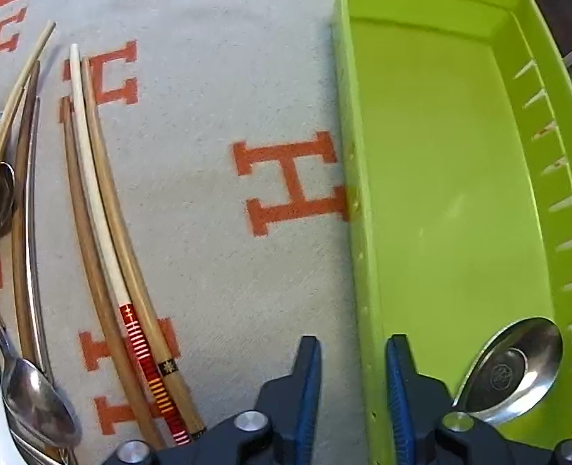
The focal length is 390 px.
(1) Roughly how far is the single green tray at pixel (437,203) from point (496,220) in the actual scene in m?
Solution: 0.032
(2) Please tell me the depth of the cloth-covered counter at pixel (223,78) as seen from the camera. Answer in m.
Solution: 0.173
(3) Depth of the single green tray at pixel (437,203) from the viewer in m?
Solution: 0.167
(4) is point (496,220) further away than 0.098 m from cam
(Y/N)
Solution: Y
(5) How far away from the viewer does point (59,97) sit in m?
Solution: 0.166
